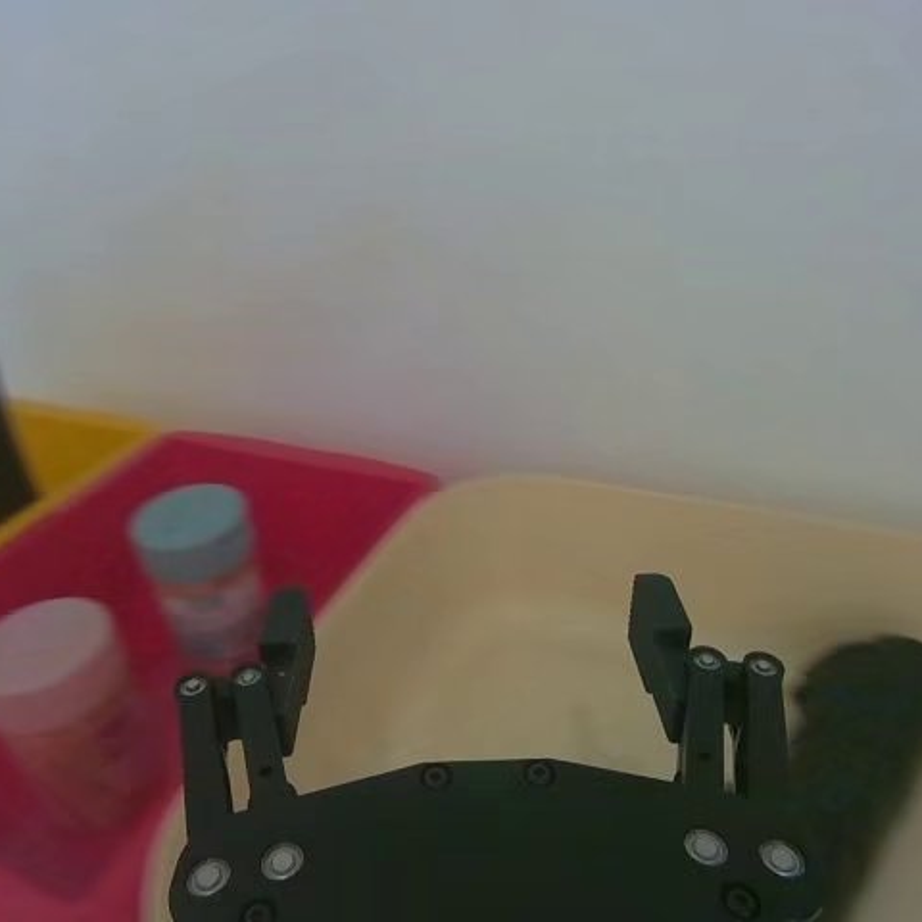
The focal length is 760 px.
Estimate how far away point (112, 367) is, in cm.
50.5
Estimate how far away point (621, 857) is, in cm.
9.9
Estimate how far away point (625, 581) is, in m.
0.36
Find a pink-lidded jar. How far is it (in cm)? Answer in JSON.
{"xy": [47, 682], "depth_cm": 25.2}
